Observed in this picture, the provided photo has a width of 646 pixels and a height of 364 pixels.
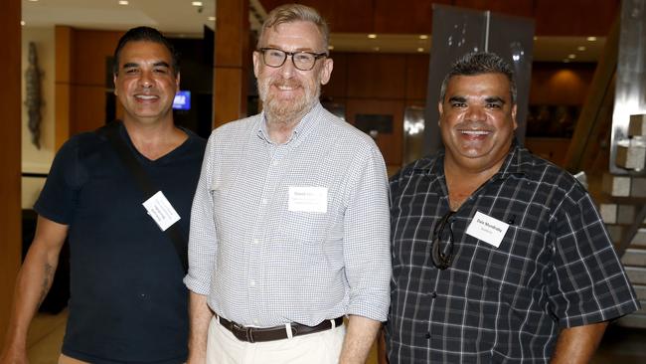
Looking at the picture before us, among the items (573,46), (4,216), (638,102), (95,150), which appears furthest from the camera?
(573,46)

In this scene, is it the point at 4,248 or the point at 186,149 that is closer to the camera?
the point at 186,149

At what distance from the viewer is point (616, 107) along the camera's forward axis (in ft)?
14.2

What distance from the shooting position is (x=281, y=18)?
1.68 metres

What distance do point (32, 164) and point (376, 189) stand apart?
1394 cm

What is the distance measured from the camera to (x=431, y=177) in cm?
197

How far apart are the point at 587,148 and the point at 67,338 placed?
4.87m

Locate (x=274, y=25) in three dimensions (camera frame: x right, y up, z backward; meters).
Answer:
(-0.14, 0.44, -1.69)

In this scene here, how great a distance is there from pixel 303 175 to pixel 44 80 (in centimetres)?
1405

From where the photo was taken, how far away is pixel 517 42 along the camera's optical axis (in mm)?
4316

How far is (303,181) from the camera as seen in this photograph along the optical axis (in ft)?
5.46

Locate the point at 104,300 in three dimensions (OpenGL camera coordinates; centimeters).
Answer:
(-73, -40, -199)

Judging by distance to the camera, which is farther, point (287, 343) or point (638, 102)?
point (638, 102)

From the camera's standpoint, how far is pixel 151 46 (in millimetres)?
2111

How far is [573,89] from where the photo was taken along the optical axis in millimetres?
15969

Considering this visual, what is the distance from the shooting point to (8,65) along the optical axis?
3.46 meters

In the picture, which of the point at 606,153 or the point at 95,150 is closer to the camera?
the point at 95,150

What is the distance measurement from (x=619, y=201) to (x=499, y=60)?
2.97 m

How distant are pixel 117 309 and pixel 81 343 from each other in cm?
17

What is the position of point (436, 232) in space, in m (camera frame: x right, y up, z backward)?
(0.35, -0.15, -1.82)

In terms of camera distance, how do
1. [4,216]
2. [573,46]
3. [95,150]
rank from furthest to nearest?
1. [573,46]
2. [4,216]
3. [95,150]

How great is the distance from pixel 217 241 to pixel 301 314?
0.40m

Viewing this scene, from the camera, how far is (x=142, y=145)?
2129 mm
